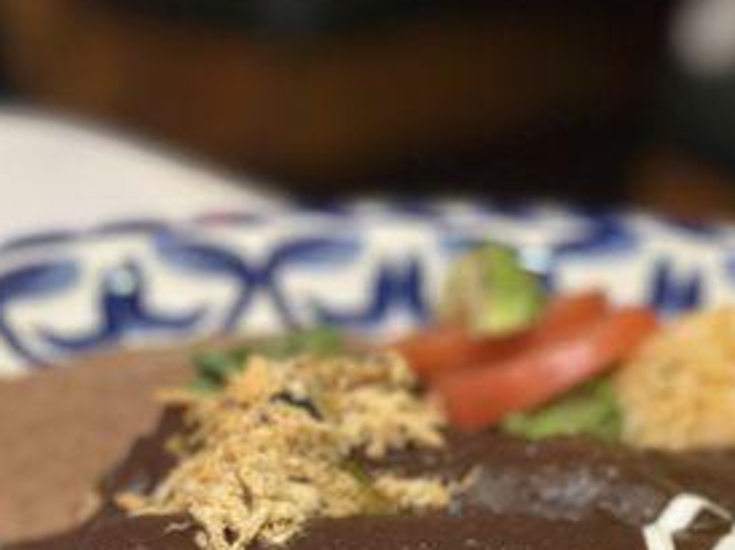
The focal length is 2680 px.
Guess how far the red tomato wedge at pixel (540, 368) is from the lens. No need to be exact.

approximately 583mm

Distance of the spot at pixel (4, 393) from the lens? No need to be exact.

approximately 575mm

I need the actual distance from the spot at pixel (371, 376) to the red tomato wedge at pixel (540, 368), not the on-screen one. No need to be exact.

approximately 60mm

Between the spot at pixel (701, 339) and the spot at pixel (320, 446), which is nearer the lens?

the spot at pixel (320, 446)

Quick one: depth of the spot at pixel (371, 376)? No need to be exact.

approximately 534mm

